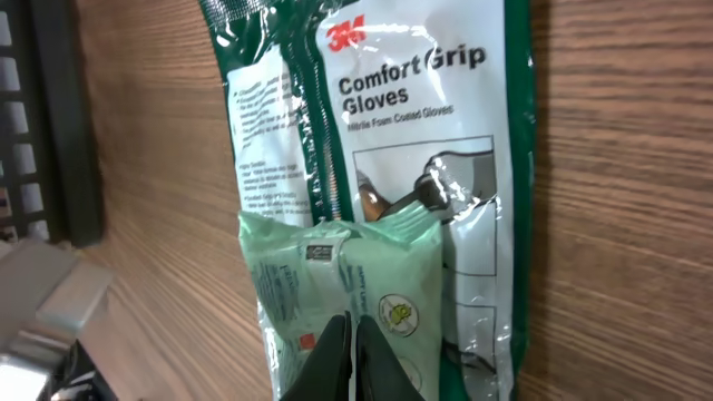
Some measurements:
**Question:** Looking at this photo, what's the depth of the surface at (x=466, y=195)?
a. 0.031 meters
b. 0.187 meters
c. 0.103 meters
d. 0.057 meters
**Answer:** c

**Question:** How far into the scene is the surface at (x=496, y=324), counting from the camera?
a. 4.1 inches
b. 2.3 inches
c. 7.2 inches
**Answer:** a

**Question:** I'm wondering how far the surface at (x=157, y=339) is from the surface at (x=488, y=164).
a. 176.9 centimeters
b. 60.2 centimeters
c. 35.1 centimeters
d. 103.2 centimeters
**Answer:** c

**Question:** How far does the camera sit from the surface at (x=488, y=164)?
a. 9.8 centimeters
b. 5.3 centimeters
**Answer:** a

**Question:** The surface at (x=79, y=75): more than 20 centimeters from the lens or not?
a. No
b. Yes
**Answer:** b

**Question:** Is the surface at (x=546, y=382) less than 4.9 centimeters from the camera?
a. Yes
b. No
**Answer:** b

